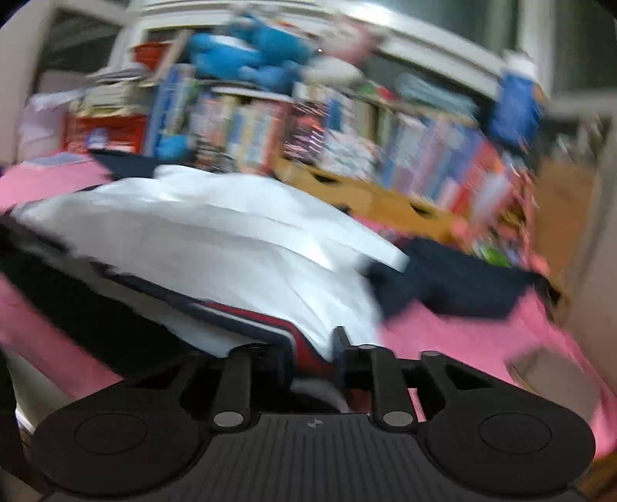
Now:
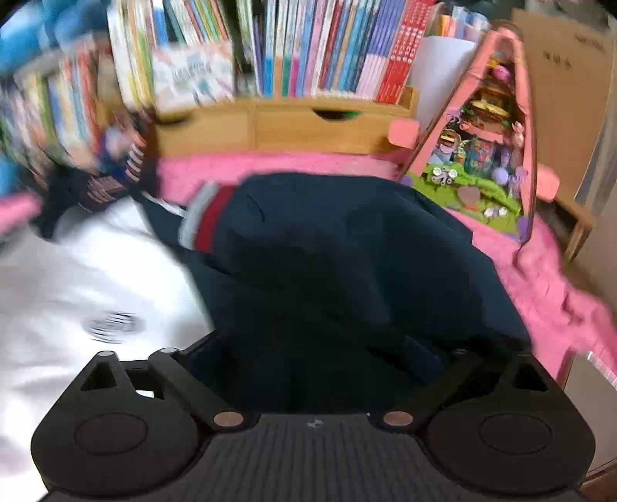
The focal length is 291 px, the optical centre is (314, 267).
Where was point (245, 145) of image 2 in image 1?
[360, 213]
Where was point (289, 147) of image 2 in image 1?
[387, 224]
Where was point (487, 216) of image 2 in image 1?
hidden
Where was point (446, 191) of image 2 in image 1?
hidden
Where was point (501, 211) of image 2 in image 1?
hidden
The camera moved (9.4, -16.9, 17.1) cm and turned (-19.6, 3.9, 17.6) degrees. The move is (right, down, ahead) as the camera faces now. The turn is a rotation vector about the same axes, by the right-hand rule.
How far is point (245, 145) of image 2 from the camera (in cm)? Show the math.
Match in image 1: (360, 213)
Lens distortion: too large to triangulate
Depth by eye ≈ 41.0 cm
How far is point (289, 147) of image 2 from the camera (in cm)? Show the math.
Match in image 1: (387, 224)
Lens distortion: too large to triangulate
Depth by eye ≈ 41.3 cm
